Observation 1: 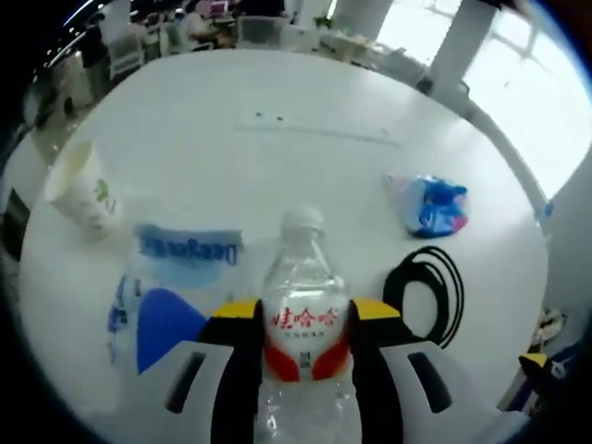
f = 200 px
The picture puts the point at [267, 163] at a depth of 8.3 in.
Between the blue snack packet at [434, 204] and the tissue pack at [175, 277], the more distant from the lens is the blue snack packet.
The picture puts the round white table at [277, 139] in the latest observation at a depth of 9.3 in.
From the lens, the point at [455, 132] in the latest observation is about 21.1 in away.
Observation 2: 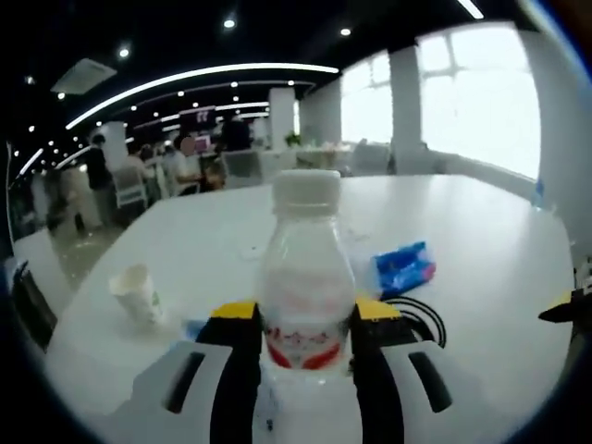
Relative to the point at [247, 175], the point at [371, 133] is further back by 54.2 in.
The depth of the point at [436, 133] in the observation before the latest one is 16.9 in.
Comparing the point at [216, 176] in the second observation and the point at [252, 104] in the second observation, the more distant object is the point at [252, 104] in the second observation.
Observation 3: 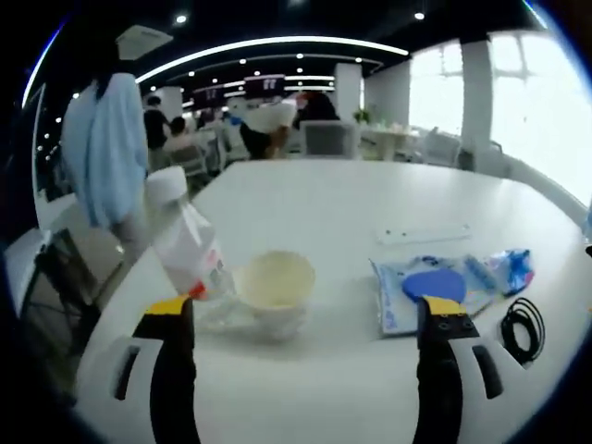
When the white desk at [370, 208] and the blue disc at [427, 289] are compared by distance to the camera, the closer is the blue disc.
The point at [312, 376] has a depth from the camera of 5.4 in.
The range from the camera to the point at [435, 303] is 3.0 in.
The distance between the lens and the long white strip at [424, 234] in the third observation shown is 13.1 in.
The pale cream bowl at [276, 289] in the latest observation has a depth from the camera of 6.3 in.
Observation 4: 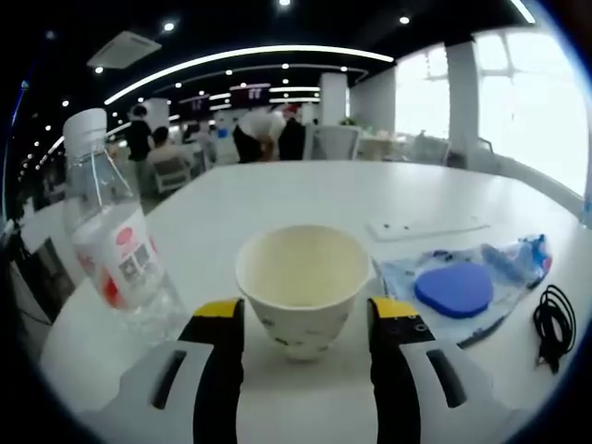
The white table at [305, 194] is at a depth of 16.4 in.
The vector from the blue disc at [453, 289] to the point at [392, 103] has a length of 187.9 in.
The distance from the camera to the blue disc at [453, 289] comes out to 5.6 in.
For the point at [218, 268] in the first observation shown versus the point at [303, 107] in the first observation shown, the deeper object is the point at [303, 107] in the first observation shown.
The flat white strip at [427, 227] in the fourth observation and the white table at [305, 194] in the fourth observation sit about 9.9 in from each other.
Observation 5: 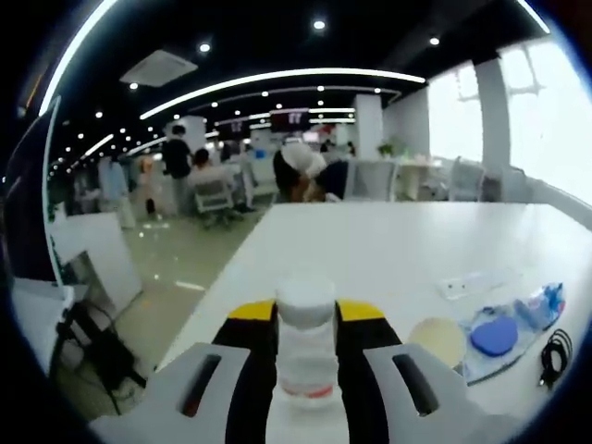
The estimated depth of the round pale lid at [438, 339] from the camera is 5.2 in.
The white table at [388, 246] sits 18.0 in from the camera.
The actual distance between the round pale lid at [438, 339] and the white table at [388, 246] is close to 13.4 in.
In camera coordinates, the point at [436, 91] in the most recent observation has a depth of 109.6 in.
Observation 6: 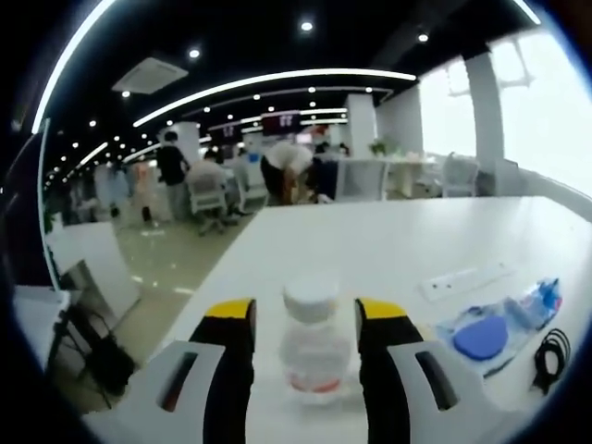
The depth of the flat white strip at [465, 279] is 11.0 in.
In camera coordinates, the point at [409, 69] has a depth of 113.4 in.
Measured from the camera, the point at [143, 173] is 132.6 in away.
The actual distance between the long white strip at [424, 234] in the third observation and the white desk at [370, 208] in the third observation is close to 5.4 in.
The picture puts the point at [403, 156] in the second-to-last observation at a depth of 113.4 in.
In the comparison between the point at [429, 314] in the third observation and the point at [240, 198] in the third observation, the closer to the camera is the point at [429, 314] in the third observation.
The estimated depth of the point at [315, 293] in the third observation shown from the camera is 9.1 in.
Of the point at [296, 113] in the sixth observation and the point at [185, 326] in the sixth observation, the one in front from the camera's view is the point at [185, 326] in the sixth observation.
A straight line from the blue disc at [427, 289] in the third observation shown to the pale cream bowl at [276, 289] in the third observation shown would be 7.6 in long.
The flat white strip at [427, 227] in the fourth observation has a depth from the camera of 10.9 in.
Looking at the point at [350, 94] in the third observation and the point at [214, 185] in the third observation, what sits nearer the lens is the point at [214, 185] in the third observation.
